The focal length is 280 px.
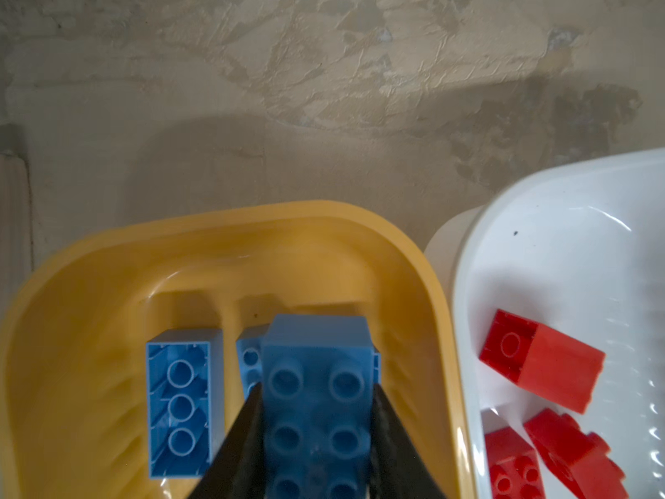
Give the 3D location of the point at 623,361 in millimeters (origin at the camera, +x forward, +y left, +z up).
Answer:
(185, -182, -65)

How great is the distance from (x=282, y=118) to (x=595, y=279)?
21.3 cm

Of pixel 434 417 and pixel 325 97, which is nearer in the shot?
pixel 434 417

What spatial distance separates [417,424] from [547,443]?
89 millimetres

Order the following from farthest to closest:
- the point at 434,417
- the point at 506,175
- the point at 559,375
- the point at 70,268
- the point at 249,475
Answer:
the point at 506,175
the point at 559,375
the point at 434,417
the point at 70,268
the point at 249,475

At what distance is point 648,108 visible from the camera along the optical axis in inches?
7.20

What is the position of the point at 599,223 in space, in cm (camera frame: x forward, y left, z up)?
(17.8, -16.3, 1.5)

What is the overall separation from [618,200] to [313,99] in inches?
7.18

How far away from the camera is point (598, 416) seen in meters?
0.19

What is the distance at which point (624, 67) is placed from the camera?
0.18 metres

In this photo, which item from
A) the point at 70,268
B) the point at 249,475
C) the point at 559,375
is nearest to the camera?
the point at 249,475

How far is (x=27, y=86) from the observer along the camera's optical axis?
5.79 inches

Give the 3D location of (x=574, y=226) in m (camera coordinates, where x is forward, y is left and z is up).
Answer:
(0.177, -0.147, 0.013)

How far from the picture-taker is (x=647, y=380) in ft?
0.61

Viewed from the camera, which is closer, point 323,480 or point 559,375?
point 323,480

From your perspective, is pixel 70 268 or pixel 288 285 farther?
pixel 288 285

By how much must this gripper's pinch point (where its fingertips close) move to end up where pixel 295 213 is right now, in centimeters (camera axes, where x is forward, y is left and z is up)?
(0.2, 0.8, 6.0)

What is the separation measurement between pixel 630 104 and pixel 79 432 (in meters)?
0.34

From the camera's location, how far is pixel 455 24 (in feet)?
0.55

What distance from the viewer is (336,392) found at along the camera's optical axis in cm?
7.6

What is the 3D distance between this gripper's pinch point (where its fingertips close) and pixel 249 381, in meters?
0.06

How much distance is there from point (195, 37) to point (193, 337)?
158mm

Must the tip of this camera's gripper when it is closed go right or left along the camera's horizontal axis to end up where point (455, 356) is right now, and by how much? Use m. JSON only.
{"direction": "right", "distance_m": 0.050}

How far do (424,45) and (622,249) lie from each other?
168 millimetres

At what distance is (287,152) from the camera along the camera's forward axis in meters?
0.16

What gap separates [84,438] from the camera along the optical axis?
119 mm

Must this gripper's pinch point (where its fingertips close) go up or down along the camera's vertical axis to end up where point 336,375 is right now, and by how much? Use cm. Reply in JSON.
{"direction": "up", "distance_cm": 1.7}
